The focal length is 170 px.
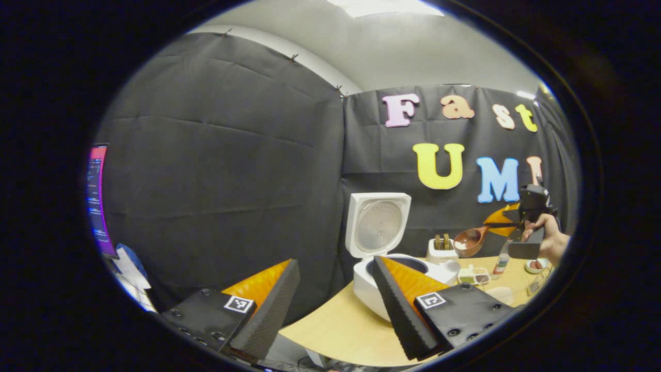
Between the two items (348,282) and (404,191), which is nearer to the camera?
(404,191)

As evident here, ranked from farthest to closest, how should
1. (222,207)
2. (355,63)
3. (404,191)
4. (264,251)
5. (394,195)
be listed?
(355,63)
(404,191)
(264,251)
(222,207)
(394,195)

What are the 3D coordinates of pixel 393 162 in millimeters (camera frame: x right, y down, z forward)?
(419, -196, 1054)

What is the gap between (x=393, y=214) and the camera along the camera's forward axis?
569 mm

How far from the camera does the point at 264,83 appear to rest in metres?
0.730

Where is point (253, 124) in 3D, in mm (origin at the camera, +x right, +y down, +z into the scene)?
(-399, -368, 715)

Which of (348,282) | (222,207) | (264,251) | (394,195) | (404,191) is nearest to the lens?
(394,195)

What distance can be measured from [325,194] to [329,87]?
1.065 meters

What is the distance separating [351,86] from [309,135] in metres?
2.533

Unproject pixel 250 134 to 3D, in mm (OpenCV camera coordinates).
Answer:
(-405, -302, 706)

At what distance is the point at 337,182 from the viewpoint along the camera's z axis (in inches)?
48.16

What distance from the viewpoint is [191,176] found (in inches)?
19.33

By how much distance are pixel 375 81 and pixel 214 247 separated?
3637 mm

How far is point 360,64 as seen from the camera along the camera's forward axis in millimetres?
2122

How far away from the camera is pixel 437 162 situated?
0.891m

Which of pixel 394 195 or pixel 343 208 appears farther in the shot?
pixel 343 208

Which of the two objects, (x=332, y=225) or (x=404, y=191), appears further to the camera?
(x=332, y=225)

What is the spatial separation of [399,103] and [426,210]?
943 mm

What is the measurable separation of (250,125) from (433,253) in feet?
3.475

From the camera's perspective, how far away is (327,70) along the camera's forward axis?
213.0 cm

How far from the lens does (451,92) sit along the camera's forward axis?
819 millimetres

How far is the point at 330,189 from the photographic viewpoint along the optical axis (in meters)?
1.165

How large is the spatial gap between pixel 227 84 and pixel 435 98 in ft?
4.565
